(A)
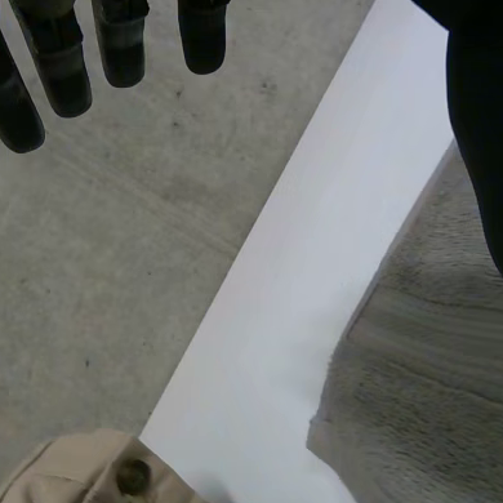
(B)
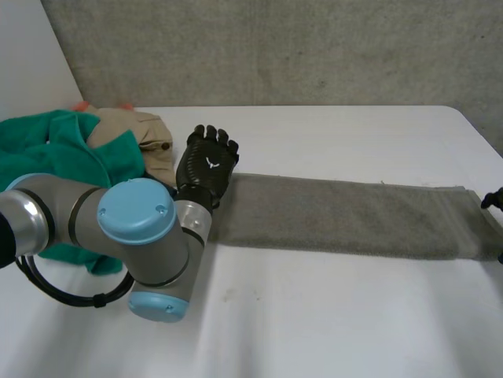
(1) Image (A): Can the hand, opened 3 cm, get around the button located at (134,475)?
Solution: yes
